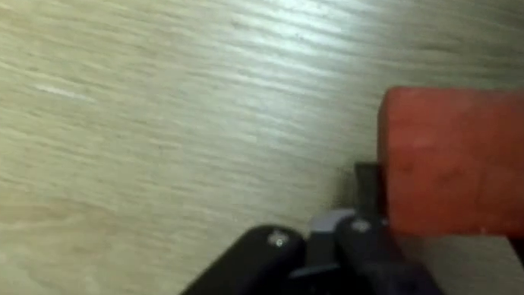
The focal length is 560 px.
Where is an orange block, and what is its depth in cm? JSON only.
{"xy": [459, 159], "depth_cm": 15.5}
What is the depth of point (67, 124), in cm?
22.2
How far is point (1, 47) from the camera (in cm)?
22.2
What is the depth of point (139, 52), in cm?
22.8
